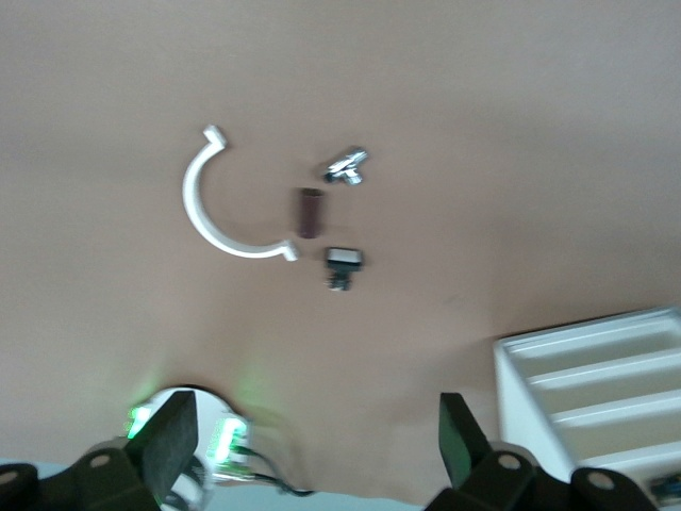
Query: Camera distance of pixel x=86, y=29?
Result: 0.452 metres
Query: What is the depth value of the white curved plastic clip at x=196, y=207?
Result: 0.535 metres
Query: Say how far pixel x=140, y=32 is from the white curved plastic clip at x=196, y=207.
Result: 0.204 metres
